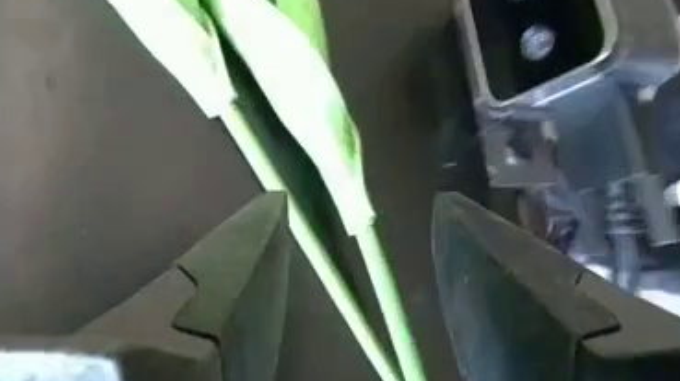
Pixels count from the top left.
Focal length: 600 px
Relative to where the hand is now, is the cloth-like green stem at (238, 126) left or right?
Left
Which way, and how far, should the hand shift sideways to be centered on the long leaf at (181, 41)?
1.6 inches to the left
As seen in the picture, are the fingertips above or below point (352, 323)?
Above
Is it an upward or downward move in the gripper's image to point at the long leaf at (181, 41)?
Up
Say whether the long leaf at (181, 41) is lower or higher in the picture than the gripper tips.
Higher
